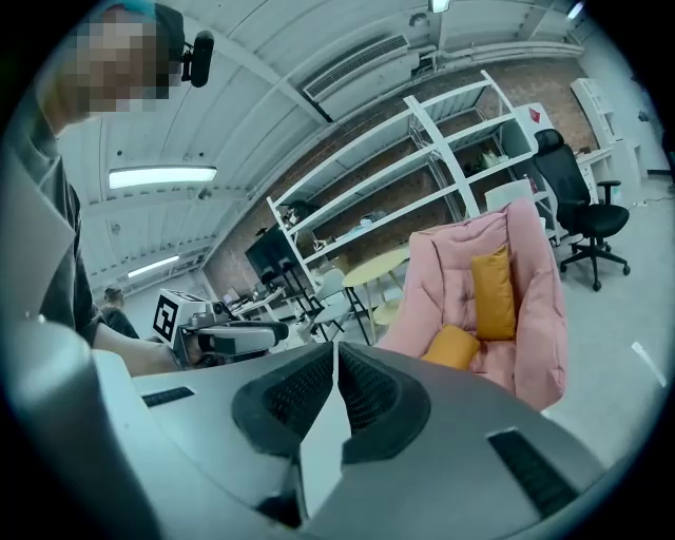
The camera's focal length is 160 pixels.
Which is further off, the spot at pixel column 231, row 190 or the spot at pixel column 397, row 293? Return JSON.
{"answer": "spot at pixel column 231, row 190"}
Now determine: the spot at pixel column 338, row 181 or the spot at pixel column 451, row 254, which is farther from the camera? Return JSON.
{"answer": "spot at pixel column 338, row 181"}
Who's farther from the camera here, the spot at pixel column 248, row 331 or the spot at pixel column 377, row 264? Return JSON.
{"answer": "spot at pixel column 377, row 264"}
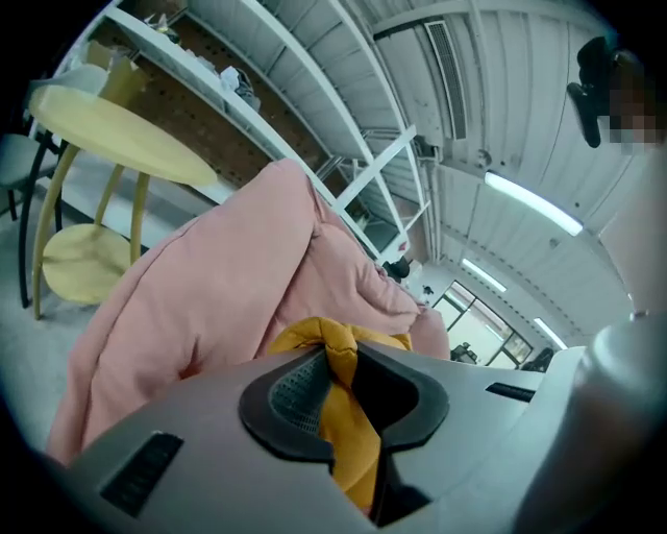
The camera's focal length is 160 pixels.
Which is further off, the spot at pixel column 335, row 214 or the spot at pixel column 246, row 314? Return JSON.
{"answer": "spot at pixel column 335, row 214"}
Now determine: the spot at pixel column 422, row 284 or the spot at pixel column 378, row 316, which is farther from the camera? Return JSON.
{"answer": "spot at pixel column 422, row 284"}
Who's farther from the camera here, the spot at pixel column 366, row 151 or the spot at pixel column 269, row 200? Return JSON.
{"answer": "spot at pixel column 366, row 151"}
